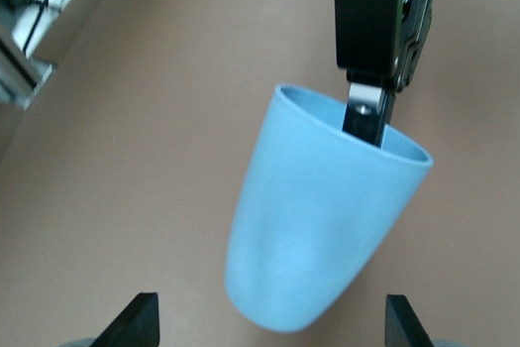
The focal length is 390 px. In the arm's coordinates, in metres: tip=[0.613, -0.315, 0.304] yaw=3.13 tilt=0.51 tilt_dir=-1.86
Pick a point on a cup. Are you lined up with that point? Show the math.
Cup: pixel (325, 193)
Spot straight below the gripper: (262, 307)
Offset right in the picture ~ 0.031 m
Offset up in the picture ~ 0.057 m
Picture right, in the arm's axes = (cos(yaw), sin(yaw)) = (cos(3.13), sin(3.13)) = (-1.000, 0.012)
Picture up, in the arm's axes = (-sin(yaw), cos(yaw)) = (-0.012, -1.000)
Move = offset right * picture right + offset up * picture up = 0.031 * (-1.000, 0.012) + 0.057 * (-0.012, -1.000) = (-0.032, -0.057) m
Target = tip + move = (0.613, -0.315) + (-0.032, -0.057) = (0.581, -0.372) m
Distance to move = sqrt((-0.032)**2 + (-0.057)**2) = 0.065 m
Lined up (within 0.02 m)? 0.065 >= 0.02, so no
